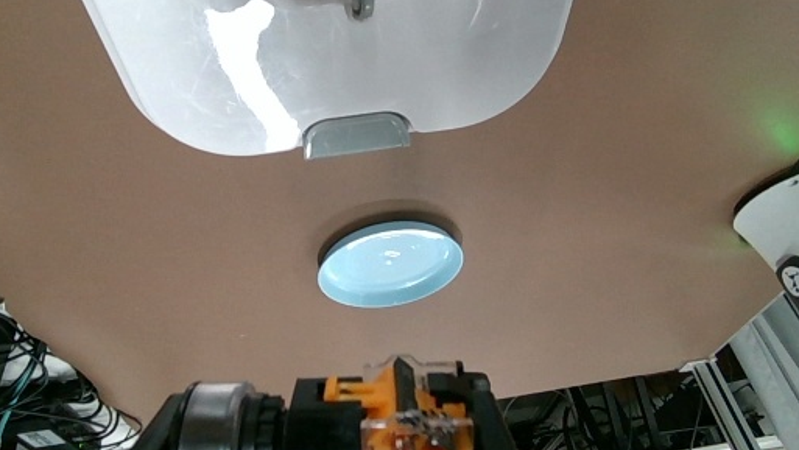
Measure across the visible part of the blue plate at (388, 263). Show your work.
Real size ≈ 18.3 cm
Opposite edges: (317, 279), (461, 250)
Size in the image = sqrt((461 - 317)^2 + (279 - 250)^2) = 147 px
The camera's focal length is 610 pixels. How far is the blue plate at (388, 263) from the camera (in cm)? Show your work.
Distance = focal length * real size / size in the image = 610 * 18.3 / 147 = 75.9 cm
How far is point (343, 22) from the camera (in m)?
0.30
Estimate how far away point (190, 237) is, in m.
0.67
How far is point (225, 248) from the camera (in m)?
0.70
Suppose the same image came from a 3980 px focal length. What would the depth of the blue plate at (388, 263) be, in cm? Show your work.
Distance = focal length * real size / size in the image = 3980 * 18.3 / 147 = 495.5 cm
